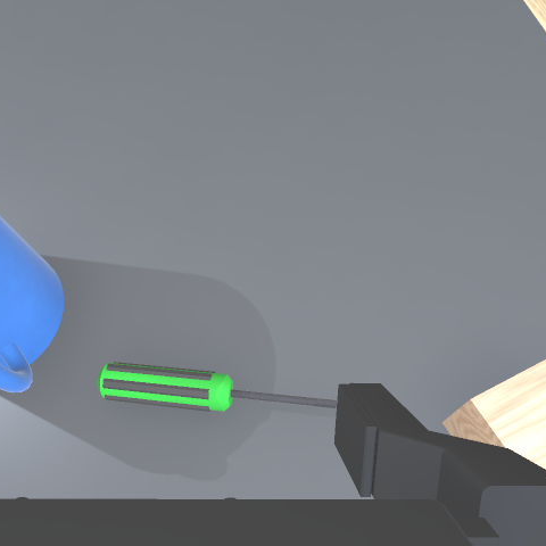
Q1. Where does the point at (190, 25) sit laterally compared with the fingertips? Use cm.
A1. Roughly 1.1 cm to the right.

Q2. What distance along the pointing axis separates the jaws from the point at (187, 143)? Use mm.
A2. About 247 mm along the axis.

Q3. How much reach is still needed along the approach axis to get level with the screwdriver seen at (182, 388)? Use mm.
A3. About 124 mm.

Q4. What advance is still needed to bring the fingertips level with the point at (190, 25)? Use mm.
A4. 317 mm along the approach axis.

